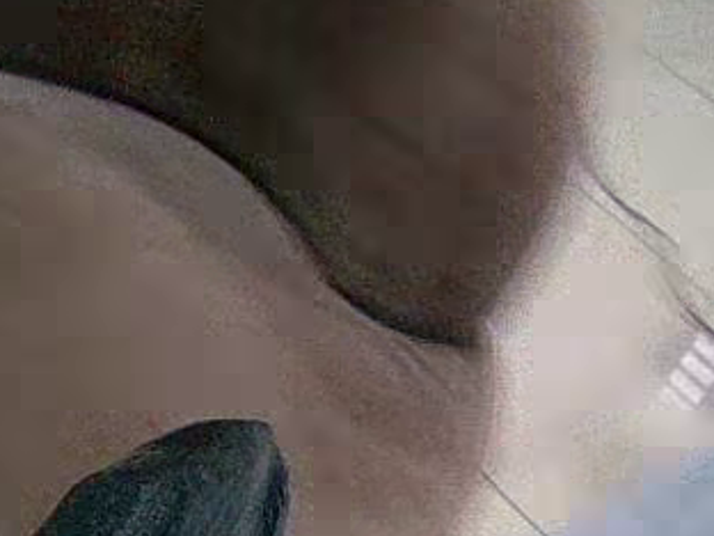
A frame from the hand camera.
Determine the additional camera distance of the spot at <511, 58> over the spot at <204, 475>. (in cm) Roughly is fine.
Approx. 43 centimeters.
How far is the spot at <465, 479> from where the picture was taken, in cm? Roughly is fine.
Approx. 57 centimeters.
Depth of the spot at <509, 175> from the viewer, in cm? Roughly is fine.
Approx. 53 centimeters.
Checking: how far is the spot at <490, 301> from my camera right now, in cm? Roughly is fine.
Approx. 60 centimeters.
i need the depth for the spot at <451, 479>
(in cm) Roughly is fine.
Approx. 56 centimeters.
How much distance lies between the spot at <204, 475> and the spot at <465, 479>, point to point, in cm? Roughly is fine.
Approx. 51 centimeters.
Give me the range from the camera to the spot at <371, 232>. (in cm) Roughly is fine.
Approx. 58 centimeters.
